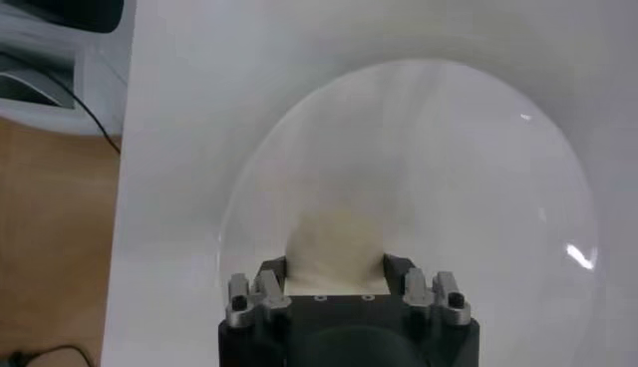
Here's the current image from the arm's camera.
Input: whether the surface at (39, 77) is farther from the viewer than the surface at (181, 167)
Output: Yes.
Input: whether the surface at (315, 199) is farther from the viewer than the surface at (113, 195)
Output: No.
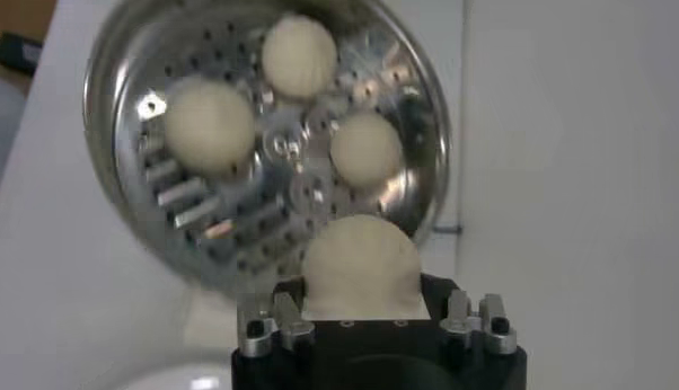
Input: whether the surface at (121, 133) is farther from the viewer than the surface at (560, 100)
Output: No.
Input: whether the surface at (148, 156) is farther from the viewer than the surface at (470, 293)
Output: No.
